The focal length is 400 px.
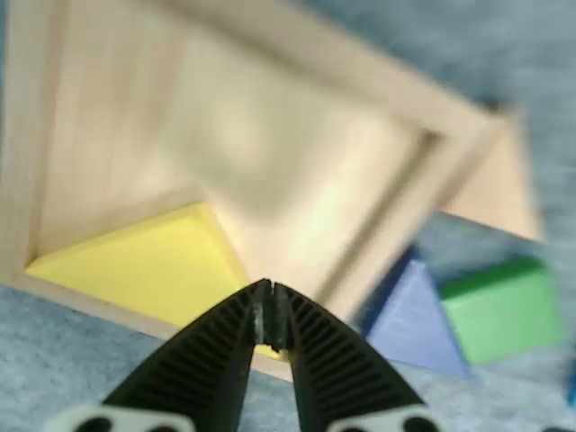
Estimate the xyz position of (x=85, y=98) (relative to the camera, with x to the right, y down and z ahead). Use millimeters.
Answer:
(-61, -34, 117)

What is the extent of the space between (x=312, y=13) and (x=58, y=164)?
0.09 m

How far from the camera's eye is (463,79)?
0.365ft

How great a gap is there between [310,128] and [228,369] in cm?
7.0

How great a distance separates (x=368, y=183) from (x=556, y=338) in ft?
0.30

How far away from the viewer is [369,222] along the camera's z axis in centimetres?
13.4

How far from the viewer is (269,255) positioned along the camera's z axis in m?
0.14

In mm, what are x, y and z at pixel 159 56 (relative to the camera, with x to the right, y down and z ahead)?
(-37, -43, 110)

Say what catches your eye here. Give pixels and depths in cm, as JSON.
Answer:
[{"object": "pale wooden triangle", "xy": [499, 189], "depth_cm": 12.0}, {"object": "yellow triangle", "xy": [149, 265], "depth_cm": 13.9}, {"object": "purple triangle", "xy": [409, 319], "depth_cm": 14.7}]

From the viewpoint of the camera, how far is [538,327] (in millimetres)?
145

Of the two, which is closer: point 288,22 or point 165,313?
point 288,22

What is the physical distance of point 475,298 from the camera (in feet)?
0.46

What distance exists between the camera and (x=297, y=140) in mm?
122

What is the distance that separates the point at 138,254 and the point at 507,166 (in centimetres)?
11.9

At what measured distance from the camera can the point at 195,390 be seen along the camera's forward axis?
0.269ft

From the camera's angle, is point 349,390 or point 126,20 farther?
point 126,20

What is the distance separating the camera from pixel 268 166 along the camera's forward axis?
12.6 cm

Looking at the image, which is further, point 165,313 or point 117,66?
point 165,313
